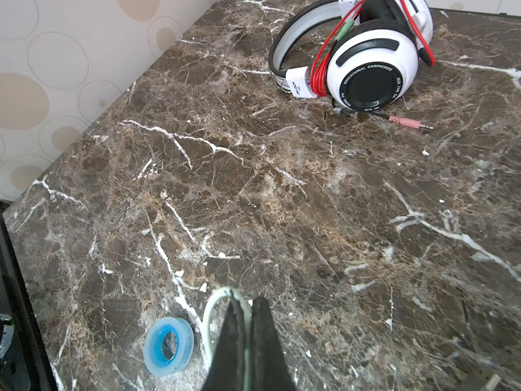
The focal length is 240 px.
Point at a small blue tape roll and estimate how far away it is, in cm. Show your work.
Position in the image: (161, 366)
Opposite edges: (143, 344), (192, 350)
Span in the image = √((192 − 143)² + (350 − 344)²) = 49 px
Physical span ≈ 5.3 cm
Distance = focal length × physical span ÷ span in the image = 240 × 5.3 ÷ 49 = 26.0 cm
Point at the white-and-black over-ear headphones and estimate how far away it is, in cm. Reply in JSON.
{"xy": [366, 70], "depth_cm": 26.8}
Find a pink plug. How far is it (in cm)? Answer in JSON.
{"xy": [405, 121], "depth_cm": 30.1}
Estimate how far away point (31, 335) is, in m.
0.329
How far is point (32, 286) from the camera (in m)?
0.369
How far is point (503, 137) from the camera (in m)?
0.264
